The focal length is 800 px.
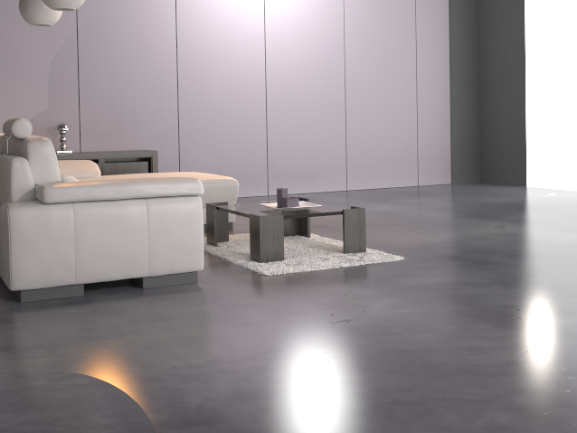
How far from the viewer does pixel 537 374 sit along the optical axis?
8.36 feet

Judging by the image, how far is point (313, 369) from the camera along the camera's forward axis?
2.68 meters

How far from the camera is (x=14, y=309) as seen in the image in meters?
3.69

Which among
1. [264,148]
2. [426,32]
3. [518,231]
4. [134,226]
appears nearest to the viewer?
[134,226]

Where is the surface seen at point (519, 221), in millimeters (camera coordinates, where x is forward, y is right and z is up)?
(6266, 1826, -38)

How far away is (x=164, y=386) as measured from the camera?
256cm

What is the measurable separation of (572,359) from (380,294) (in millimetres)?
1208

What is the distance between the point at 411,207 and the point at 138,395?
522 cm

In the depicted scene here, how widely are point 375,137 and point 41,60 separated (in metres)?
3.84

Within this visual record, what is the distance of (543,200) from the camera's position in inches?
307

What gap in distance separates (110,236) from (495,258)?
2.17 m

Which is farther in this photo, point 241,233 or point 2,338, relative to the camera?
point 241,233

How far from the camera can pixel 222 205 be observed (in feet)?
17.4

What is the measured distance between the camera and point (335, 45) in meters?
9.07

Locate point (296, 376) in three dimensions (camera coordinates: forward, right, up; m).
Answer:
(2.61, 0.03, -0.51)

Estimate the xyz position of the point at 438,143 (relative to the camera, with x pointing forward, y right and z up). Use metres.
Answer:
(9.80, 1.85, 0.90)

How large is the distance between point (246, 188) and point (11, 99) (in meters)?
2.56

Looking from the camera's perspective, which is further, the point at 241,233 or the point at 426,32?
the point at 426,32

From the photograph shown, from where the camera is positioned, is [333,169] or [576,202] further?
[333,169]

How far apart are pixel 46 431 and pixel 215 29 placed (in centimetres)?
671

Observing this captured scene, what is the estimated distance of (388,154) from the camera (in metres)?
9.51

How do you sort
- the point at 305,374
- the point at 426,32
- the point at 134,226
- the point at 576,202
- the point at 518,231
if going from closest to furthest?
1. the point at 305,374
2. the point at 134,226
3. the point at 518,231
4. the point at 576,202
5. the point at 426,32

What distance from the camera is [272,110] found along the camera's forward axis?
8.81m
